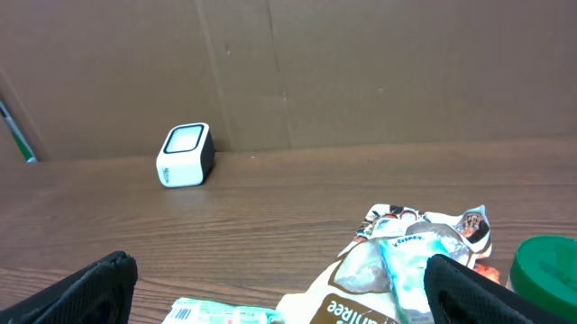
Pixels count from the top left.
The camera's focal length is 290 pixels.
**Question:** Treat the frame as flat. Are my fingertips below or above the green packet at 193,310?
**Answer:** above

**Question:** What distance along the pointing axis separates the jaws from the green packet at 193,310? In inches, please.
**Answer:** 5

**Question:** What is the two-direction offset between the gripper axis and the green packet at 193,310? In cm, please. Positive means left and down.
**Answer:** (9, 17)

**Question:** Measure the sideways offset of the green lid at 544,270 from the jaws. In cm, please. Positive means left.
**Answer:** -17

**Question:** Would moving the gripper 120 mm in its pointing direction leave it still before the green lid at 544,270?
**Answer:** no

